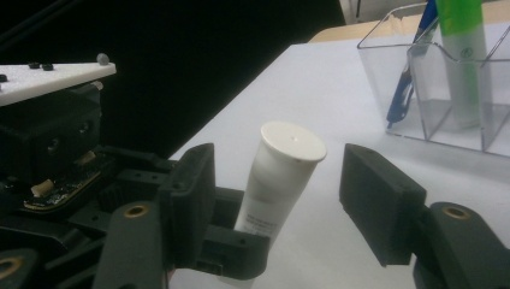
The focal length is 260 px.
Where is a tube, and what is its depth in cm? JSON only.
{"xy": [283, 167], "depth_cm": 9.3}
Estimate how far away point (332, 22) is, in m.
1.396
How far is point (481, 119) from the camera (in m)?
0.184
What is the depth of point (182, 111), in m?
1.068
